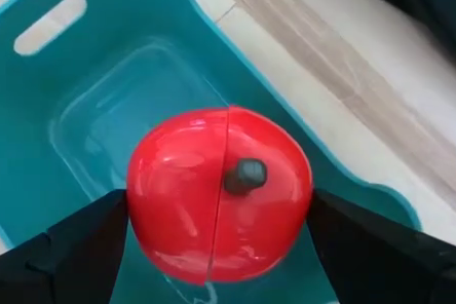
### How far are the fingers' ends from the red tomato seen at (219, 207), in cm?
2.2

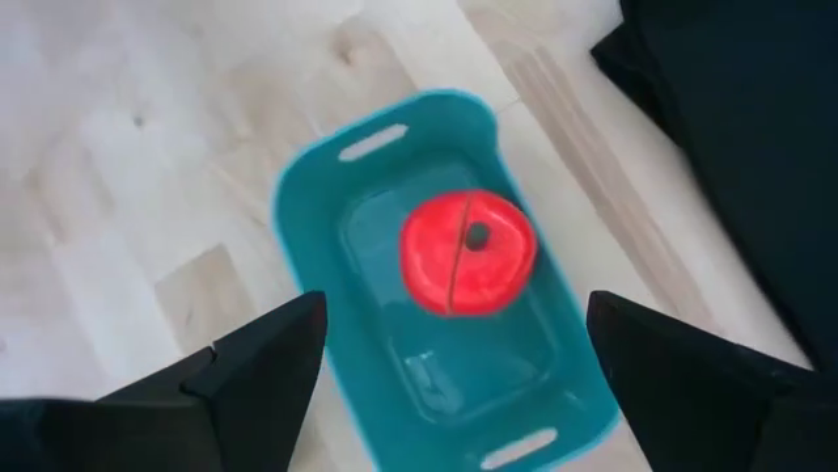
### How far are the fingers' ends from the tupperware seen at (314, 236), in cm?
11.5

